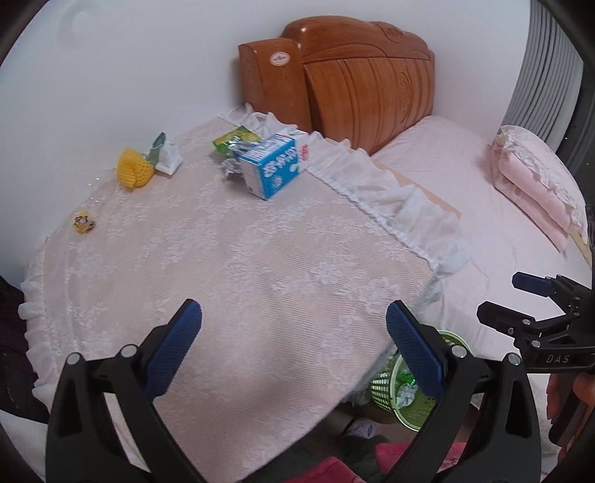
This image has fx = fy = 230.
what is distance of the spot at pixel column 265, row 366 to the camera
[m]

About 0.197 metres.

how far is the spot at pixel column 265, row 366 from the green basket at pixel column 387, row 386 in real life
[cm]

Looks like 41.7 centimetres.

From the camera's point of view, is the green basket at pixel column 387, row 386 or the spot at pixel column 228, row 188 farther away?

The green basket at pixel column 387, row 386 is farther.

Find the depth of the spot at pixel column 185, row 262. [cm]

It's 26.9 centimetres away.

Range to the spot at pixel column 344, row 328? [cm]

That's 21.5 centimetres.

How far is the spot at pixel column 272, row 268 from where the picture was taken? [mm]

The spot at pixel column 272, row 268 sits about 260 millimetres away.

